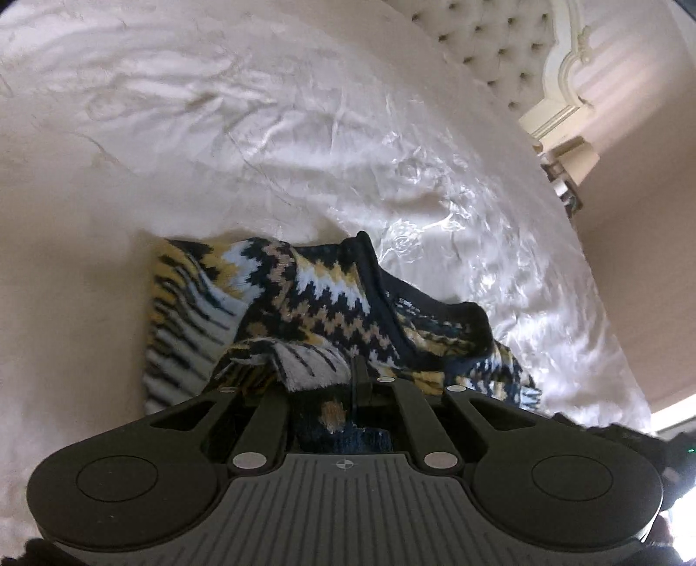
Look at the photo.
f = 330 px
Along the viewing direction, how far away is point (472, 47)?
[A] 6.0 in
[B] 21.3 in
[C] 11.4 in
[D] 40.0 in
[D] 40.0 in
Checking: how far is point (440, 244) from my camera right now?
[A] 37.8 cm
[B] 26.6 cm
[A] 37.8 cm
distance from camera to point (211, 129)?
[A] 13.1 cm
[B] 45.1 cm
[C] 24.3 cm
[C] 24.3 cm
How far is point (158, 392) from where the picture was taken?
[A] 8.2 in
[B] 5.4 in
[B] 5.4 in
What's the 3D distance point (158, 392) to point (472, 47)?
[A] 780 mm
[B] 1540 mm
[B] 1540 mm
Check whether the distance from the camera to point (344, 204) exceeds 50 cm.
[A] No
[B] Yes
[A] No
